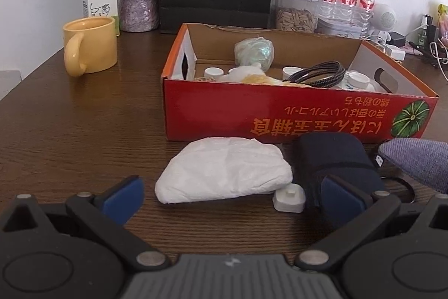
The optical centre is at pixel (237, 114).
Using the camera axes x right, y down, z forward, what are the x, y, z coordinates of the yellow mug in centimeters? (-22.8, -11.0, 38.9)
